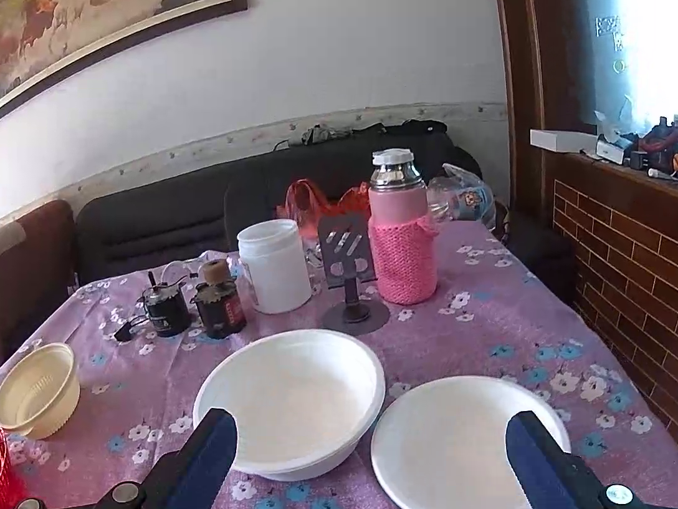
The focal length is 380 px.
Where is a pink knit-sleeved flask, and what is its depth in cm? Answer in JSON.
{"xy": [402, 233], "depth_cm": 43.1}
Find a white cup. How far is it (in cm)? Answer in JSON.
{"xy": [270, 250], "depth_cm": 45.6}
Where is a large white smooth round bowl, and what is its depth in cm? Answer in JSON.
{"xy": [301, 396], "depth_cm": 33.4}
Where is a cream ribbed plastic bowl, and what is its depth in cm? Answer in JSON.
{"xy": [49, 377], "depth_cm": 36.7}
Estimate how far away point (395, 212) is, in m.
0.423
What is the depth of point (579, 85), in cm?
111.1
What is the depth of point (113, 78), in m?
1.286
